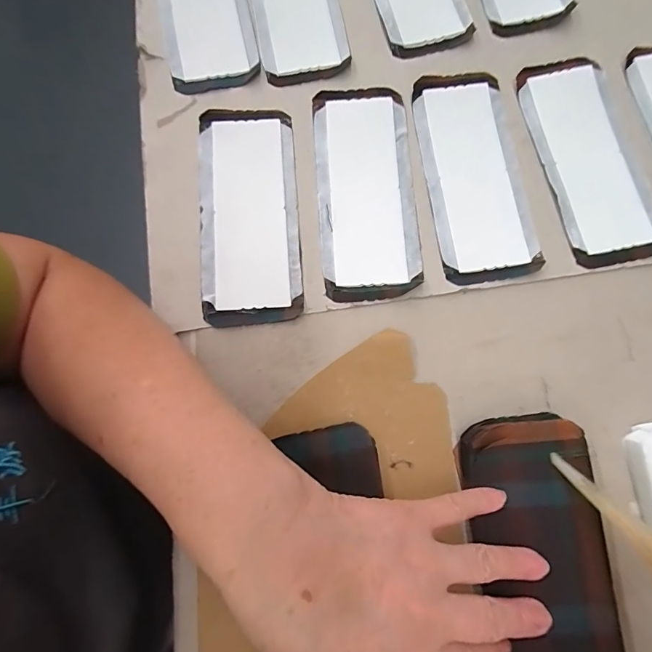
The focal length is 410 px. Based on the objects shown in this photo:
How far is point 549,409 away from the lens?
0.28 meters

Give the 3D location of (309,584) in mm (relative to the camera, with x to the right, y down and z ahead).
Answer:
(-7, 108, 178)

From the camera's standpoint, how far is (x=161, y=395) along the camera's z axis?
0.22 meters

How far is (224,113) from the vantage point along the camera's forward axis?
1.022 ft

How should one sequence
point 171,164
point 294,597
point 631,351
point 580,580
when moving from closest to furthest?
point 294,597 → point 580,580 → point 631,351 → point 171,164

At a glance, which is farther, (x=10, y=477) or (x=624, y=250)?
(x=624, y=250)

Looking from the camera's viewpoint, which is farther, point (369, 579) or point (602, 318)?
point (602, 318)

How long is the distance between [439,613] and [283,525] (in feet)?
0.27

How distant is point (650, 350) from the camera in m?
0.28

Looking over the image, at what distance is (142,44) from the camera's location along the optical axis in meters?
0.32

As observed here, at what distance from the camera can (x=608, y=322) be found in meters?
0.28

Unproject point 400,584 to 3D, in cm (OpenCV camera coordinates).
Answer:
(3.4, 11.5, 19.0)

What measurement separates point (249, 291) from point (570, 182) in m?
0.25

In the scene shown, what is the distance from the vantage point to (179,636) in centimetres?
26.2

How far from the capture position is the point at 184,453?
199 millimetres

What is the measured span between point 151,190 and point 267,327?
137 mm

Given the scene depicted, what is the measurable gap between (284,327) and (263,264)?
4.8cm

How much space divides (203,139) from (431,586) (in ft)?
1.05

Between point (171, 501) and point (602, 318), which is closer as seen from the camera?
point (171, 501)

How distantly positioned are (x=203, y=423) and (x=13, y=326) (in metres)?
0.12

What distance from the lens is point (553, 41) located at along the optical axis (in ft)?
1.05

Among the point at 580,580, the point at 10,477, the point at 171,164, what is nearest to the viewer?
the point at 10,477

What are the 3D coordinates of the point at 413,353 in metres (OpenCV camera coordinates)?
(0.060, 0.018, 0.282)
